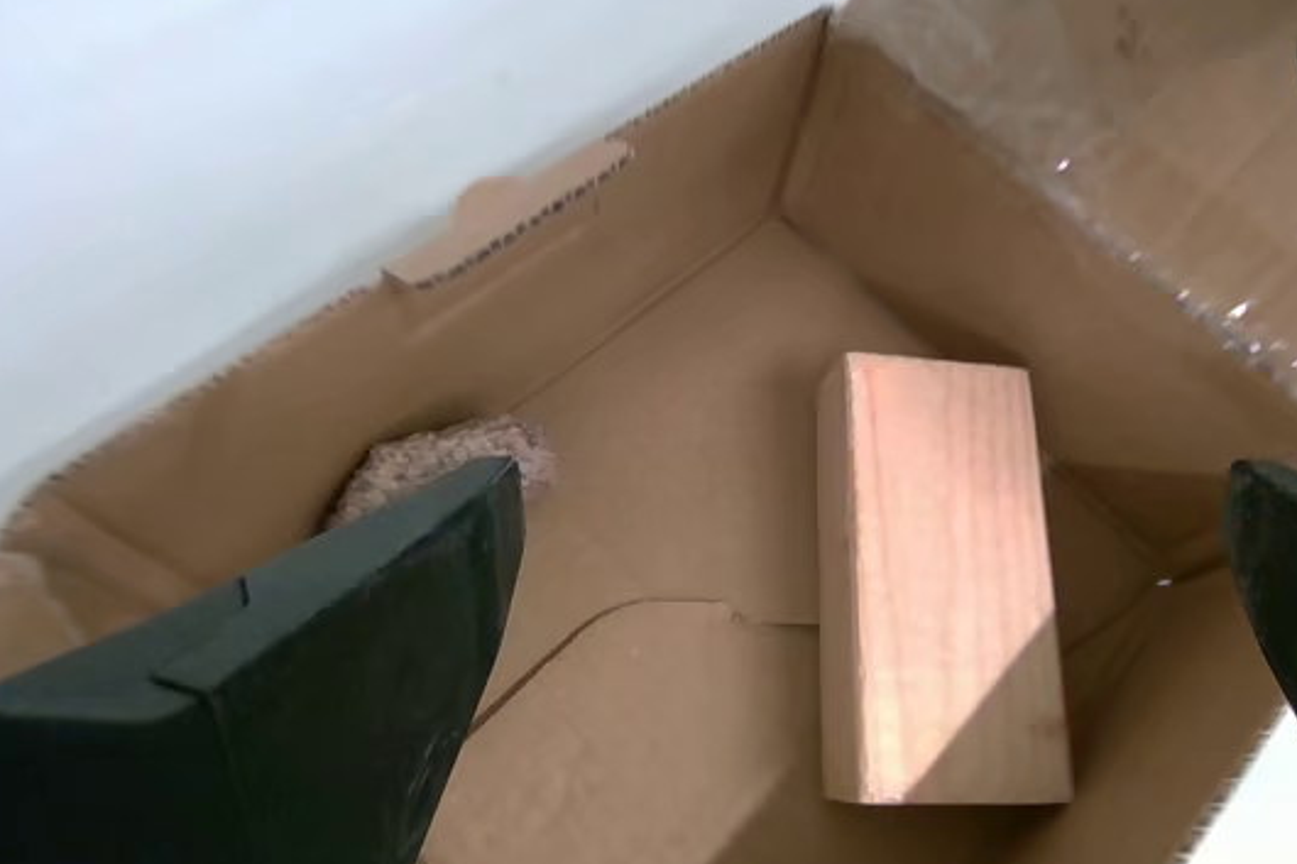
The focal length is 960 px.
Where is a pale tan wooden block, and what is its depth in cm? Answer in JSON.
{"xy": [943, 701], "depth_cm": 25.5}
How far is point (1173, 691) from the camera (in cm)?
25.8
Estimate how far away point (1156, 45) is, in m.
0.24
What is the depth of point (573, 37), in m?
0.40
